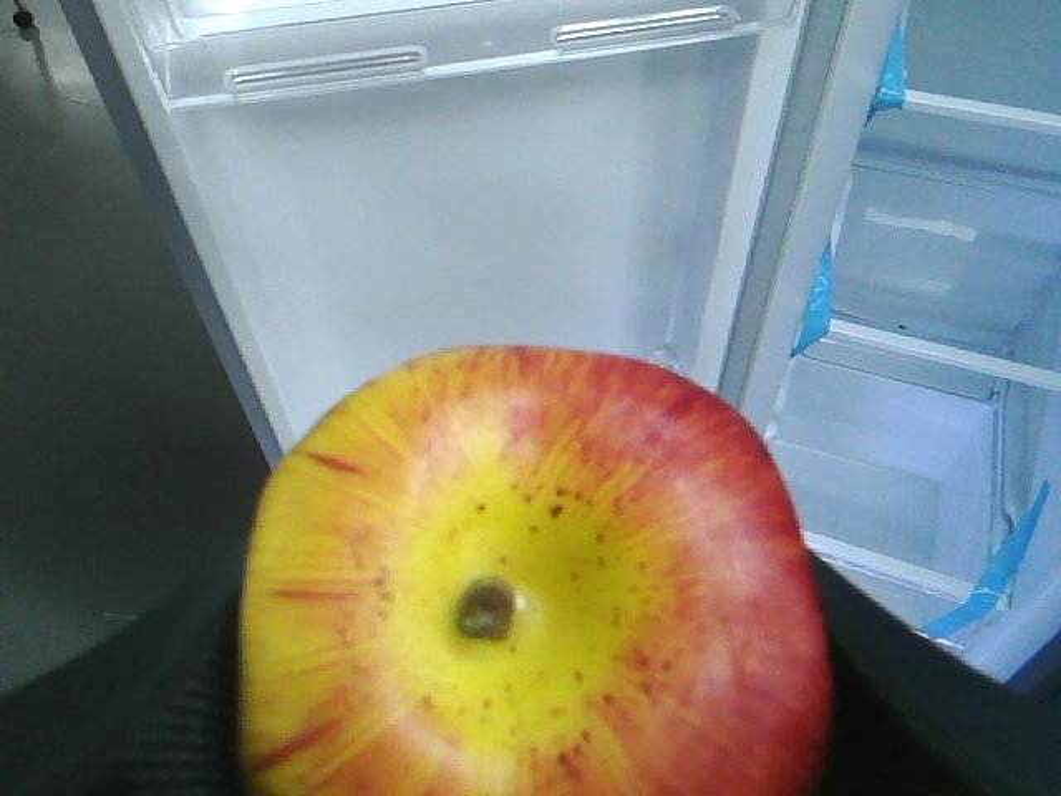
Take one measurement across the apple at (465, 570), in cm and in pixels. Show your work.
Physical size ≈ 6.0 cm
Opposite edges: (246, 570), (809, 570)
Size in pixels = 809 − 246 = 563 px
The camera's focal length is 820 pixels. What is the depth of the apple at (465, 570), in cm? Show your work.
Depth = focal length × physical size / size in pixels = 820 × 6.0 / 563 = 8.7 cm
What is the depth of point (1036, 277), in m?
1.039
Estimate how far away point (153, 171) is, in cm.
40.4
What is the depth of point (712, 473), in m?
0.089
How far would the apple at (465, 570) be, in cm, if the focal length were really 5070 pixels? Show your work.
Depth = focal length × physical size / size in pixels = 5070 × 6.0 / 563 = 54.0 cm
